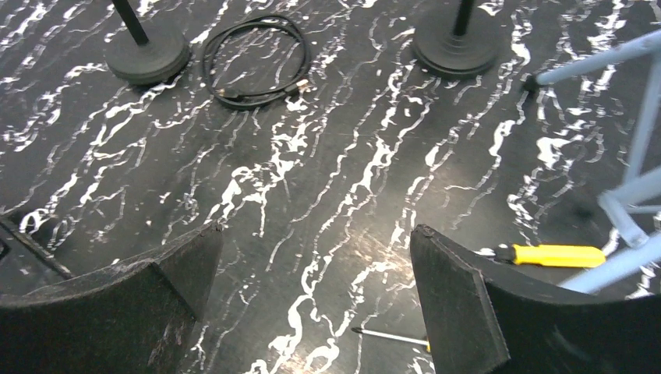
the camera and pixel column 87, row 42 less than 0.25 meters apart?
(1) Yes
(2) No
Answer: (2)
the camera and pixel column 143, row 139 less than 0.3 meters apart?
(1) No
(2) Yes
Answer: (1)
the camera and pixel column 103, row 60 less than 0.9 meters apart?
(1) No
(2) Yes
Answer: (2)
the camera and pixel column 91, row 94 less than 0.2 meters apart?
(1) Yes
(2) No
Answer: (2)
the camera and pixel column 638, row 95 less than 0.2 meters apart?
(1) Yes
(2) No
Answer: (2)
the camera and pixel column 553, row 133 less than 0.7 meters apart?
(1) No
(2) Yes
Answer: (2)
